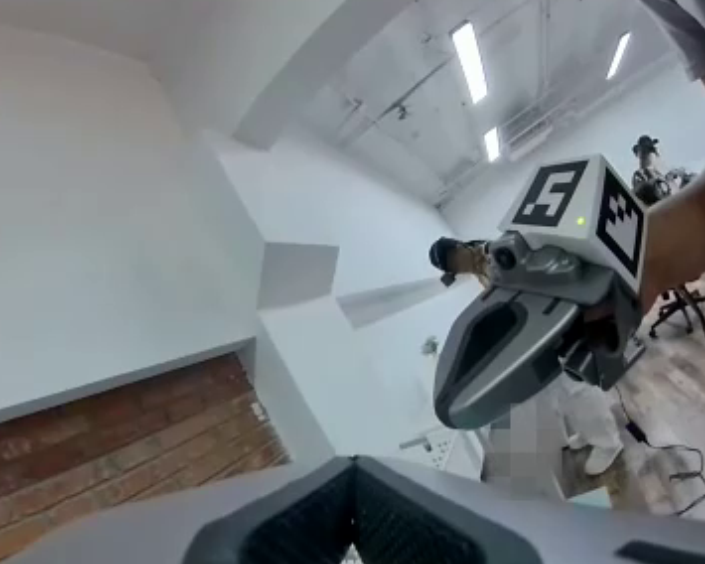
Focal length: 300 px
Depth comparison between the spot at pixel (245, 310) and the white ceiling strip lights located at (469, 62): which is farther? The white ceiling strip lights located at (469, 62) lies farther out.
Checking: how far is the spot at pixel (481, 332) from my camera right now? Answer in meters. About 0.201 m from the camera.
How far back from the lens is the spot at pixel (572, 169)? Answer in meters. It's about 0.163 m away.
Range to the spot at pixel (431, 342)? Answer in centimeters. Depth: 173.4 cm.
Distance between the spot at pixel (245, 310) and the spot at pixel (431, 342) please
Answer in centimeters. I'd say 119.5 cm.
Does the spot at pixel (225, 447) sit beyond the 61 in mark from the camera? No.
